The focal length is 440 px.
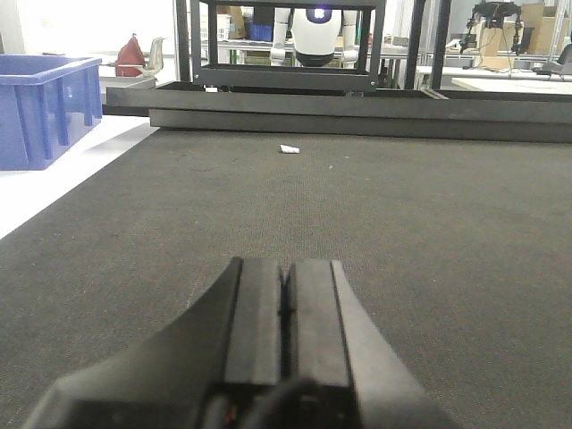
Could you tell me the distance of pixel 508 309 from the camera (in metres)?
0.368

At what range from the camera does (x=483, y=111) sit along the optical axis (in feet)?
2.975

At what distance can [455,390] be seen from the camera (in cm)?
28.2

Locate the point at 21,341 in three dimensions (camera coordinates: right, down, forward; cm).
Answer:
(-17.7, 10.3, 31.1)

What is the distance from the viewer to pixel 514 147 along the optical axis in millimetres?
882

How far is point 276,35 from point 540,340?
2424 mm

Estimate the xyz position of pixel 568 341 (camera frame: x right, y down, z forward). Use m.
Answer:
(0.218, 0.110, 0.331)

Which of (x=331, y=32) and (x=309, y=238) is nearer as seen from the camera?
(x=309, y=238)

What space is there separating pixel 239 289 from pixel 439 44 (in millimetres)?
1990

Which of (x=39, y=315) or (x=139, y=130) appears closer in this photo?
(x=39, y=315)

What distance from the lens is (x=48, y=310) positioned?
34.7 centimetres

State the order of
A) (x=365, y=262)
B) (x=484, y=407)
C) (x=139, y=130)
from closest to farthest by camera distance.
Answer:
(x=484, y=407) → (x=365, y=262) → (x=139, y=130)

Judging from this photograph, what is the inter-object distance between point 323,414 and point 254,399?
0.44 inches

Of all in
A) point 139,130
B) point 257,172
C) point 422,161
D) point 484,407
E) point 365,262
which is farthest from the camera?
point 139,130

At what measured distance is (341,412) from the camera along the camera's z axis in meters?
0.069

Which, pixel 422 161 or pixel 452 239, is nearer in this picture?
pixel 452 239

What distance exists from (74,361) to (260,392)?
10.73 inches

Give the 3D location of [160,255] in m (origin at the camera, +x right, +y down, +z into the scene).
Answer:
(-0.114, 0.060, 0.436)

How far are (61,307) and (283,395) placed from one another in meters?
0.333

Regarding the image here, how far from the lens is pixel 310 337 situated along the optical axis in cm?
8.4

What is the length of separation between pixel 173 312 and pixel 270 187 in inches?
12.22

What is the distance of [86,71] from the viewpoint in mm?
944

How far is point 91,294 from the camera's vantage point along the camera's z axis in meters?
0.370
